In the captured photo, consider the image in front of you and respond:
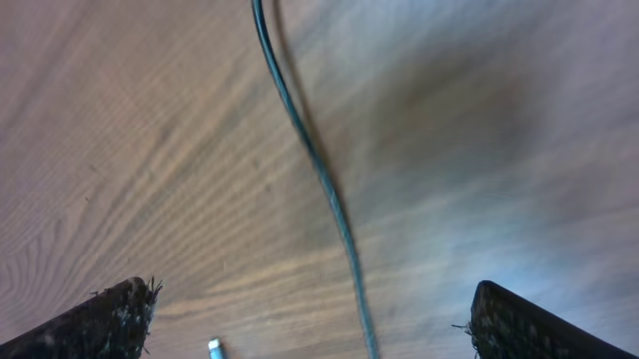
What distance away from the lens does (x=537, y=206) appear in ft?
0.513

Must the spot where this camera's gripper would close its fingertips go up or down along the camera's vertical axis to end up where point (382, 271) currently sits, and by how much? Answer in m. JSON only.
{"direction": "down", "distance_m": 0.023}

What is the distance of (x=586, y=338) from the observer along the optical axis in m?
0.062

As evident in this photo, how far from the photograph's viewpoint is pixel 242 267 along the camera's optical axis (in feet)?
0.786

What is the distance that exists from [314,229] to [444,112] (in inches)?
4.08

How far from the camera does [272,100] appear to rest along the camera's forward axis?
0.185 metres

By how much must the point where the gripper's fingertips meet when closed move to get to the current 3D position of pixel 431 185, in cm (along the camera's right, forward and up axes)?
(6.1, 7.6, 3.1)

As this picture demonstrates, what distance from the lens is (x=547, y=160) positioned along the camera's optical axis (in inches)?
5.82

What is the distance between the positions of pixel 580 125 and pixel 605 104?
0.037 feet

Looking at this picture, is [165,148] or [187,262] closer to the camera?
[165,148]

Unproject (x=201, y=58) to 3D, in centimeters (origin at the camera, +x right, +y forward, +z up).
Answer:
(-6.8, 19.1, 7.1)

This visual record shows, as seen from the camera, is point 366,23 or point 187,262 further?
point 187,262

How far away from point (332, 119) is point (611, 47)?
0.120m

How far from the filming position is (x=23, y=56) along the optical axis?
0.242 m

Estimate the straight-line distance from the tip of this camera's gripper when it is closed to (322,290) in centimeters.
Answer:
13.3

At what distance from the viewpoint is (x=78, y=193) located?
0.277 metres

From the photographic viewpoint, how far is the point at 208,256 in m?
0.248

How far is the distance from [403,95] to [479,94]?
0.112 ft

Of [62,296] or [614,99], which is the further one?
[62,296]

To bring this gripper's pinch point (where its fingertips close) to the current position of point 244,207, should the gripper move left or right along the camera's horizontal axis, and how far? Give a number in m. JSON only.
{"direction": "left", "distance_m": 0.049}

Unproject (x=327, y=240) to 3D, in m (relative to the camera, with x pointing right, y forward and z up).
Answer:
(0.007, 0.205, -0.040)

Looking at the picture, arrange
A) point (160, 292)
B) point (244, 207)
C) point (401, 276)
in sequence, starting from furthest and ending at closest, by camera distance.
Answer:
point (160, 292) → point (244, 207) → point (401, 276)

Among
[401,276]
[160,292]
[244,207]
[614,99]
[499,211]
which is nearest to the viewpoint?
[614,99]

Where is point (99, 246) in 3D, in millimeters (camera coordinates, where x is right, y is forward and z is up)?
(-199, 294, -63)

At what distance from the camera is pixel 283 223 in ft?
0.697

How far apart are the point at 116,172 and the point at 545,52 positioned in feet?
0.926

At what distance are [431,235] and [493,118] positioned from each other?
0.230ft
